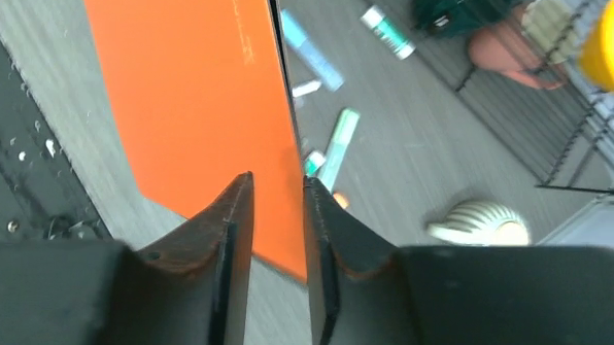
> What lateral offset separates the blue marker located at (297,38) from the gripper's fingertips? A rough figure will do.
right by 15mm
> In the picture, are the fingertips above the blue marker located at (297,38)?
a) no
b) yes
a)
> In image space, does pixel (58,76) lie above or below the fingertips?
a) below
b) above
b)
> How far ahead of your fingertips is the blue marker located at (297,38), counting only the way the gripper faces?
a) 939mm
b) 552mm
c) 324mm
c)
